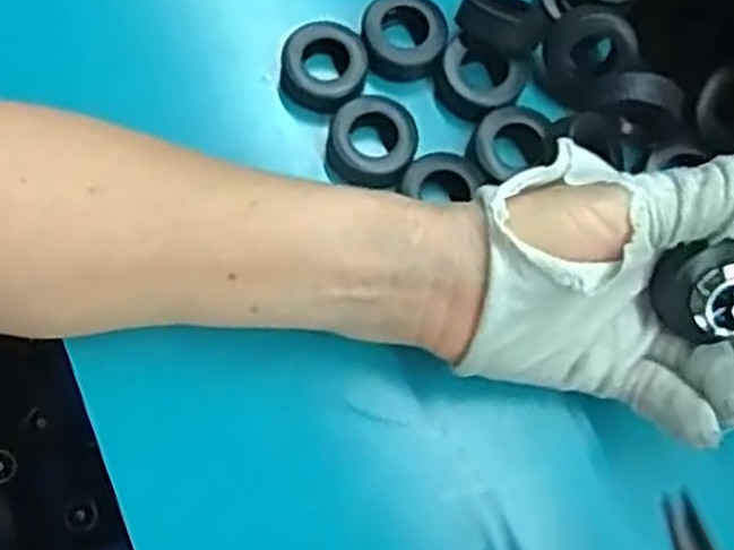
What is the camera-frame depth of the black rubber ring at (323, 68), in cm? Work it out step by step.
Edges: (324, 21), (324, 116)
True span across the view ≈ 4.1 cm
Span in the image = 116 − 21 = 95 px
Focal length ≈ 900 px
Distance = focal length × true span ÷ span in the image = 900 × 4.1 ÷ 95 = 38.8 cm
